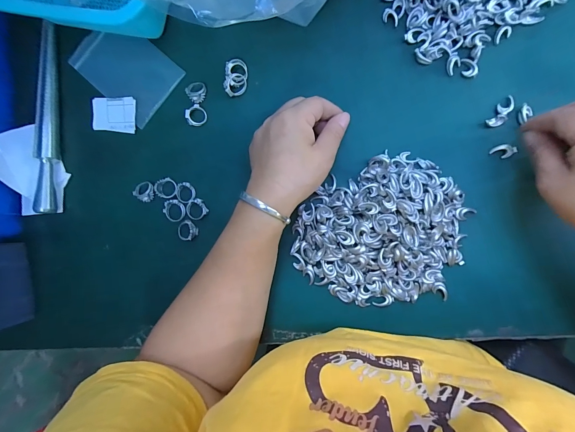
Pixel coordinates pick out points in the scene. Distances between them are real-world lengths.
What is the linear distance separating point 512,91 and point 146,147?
376mm

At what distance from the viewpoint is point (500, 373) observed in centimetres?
19.8

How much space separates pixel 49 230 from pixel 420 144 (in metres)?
0.421

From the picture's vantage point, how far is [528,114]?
27.1 centimetres

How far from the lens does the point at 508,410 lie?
168 mm

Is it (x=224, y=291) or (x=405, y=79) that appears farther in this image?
(x=405, y=79)

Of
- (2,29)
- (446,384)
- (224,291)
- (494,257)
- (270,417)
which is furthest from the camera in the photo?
(2,29)

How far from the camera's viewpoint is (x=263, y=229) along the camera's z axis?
247mm

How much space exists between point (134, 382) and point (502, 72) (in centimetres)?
41.0

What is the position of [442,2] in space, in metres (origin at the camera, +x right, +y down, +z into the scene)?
(0.146, -0.202, 0.278)

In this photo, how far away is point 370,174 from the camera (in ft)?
0.918

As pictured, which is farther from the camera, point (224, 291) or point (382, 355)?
point (224, 291)

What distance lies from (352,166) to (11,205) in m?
0.379

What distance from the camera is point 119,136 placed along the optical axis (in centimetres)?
32.7

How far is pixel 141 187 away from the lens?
0.324 m

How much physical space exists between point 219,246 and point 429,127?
23.3 centimetres

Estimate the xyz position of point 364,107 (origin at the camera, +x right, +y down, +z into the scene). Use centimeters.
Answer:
(7.8, -10.9, 29.7)

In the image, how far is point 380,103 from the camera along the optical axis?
295 mm

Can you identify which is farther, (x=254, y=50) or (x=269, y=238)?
(x=254, y=50)

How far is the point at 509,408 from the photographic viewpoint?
6.62 inches

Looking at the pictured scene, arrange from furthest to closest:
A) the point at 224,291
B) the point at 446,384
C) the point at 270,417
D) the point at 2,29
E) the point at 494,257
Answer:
the point at 2,29
the point at 494,257
the point at 224,291
the point at 446,384
the point at 270,417

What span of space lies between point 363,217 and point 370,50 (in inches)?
6.60

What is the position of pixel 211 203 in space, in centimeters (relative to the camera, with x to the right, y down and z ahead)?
(-8.2, -1.4, 31.7)
